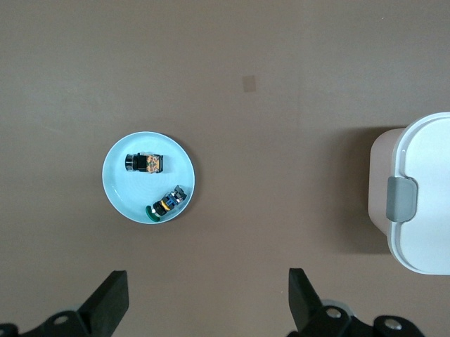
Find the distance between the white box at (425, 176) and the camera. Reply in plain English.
From the lens, the white box is about 37.3 centimeters away.

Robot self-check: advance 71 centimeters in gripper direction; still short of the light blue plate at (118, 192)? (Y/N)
N

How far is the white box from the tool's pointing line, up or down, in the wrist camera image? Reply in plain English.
Looking through the wrist camera, the vertical separation between the gripper's forward line and the white box is 3.7 centimeters up.

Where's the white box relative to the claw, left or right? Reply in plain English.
Aligning the TCP with the white box requires a shift to the right.

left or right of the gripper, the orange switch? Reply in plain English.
The lateral correction needed for the orange switch is to the left.

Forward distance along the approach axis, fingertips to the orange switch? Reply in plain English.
Along where the gripper points, the separation between its tips and the orange switch is 36.3 centimeters.

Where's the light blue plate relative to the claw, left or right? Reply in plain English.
Compared with the jaws, the light blue plate is off to the left.

